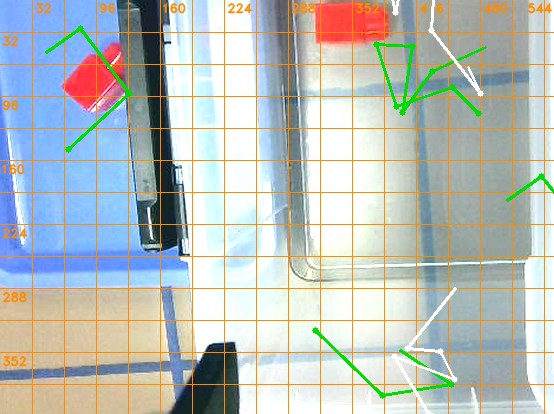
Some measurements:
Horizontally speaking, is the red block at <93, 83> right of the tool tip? No.
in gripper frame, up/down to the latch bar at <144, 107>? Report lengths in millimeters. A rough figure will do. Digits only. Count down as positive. -67
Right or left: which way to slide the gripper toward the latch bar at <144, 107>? left
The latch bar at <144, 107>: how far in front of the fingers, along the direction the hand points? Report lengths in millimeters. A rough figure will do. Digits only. 167
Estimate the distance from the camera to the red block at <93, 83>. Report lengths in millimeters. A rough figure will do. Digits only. 441
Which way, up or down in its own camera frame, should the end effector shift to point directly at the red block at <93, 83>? up
